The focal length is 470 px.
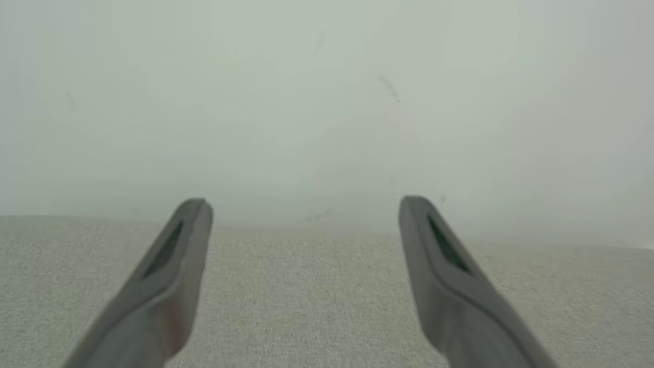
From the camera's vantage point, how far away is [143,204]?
0.677 meters

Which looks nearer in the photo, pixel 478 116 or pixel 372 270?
pixel 372 270

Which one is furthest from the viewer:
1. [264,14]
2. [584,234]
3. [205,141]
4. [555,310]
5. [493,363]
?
[584,234]

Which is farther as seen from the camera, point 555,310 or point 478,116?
point 478,116

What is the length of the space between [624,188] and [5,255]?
33.59 inches

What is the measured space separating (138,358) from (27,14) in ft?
1.943

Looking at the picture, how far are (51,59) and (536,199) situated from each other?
0.735 m

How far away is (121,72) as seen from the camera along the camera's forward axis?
1.843 feet

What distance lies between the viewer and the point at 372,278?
0.406 m

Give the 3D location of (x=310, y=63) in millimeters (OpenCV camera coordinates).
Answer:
(-22, -154, 591)

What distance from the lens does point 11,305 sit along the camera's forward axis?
323 millimetres

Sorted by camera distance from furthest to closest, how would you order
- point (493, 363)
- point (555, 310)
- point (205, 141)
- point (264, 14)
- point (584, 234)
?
point (584, 234)
point (205, 141)
point (264, 14)
point (555, 310)
point (493, 363)

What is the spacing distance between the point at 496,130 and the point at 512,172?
0.277ft

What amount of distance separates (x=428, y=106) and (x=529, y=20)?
0.166 meters

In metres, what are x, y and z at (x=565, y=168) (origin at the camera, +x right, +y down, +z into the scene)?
(0.364, -0.025, 0.745)

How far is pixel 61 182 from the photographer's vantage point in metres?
0.638

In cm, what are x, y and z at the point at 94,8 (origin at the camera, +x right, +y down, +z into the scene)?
(-27.6, -20.7, 51.5)

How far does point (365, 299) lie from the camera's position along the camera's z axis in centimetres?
37.9

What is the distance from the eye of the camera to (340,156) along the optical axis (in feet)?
2.219

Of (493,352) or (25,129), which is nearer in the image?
(493,352)

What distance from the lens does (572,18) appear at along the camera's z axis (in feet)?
1.990

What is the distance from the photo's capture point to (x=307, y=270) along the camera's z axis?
402mm

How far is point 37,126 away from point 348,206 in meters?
0.452
